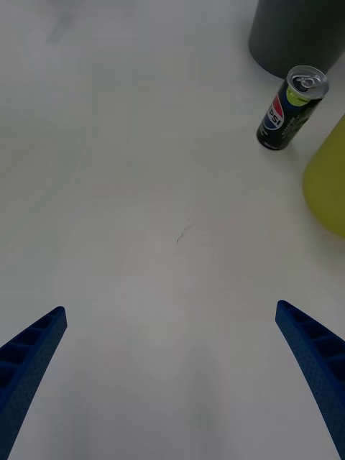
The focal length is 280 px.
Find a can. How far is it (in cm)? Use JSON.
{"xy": [301, 90], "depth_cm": 32.7}
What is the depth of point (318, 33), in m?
0.400
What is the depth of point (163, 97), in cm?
42.7
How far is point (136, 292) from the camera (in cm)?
31.8
